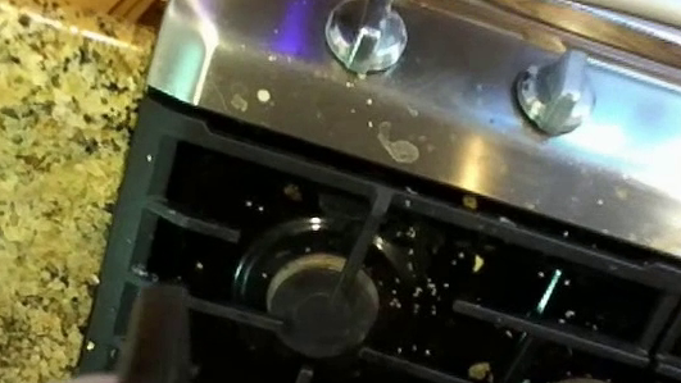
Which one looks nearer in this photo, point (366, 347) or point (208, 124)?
point (208, 124)

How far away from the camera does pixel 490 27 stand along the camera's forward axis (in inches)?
24.47

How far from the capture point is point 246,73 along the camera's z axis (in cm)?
59.2

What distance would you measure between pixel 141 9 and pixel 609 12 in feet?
1.067

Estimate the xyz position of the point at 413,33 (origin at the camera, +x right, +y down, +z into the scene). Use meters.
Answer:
(0.045, -0.099, 0.609)

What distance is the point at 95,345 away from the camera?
68.4 centimetres

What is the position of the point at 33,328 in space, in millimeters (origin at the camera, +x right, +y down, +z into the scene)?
(-235, 105, 700)

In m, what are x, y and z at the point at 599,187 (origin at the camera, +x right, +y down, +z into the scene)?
(0.163, -0.002, 0.612)

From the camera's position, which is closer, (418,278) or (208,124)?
(208,124)

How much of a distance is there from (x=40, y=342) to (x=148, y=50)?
0.820 ft

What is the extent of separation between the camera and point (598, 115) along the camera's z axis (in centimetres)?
61.4

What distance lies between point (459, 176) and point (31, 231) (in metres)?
0.307

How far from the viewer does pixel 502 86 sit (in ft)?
2.003

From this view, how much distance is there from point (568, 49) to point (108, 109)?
299 millimetres

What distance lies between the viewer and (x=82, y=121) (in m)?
0.632

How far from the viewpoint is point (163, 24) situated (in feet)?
1.970

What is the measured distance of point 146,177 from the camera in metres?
0.628

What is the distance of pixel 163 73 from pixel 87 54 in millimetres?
55

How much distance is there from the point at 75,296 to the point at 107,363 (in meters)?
0.056

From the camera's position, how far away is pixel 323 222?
679mm
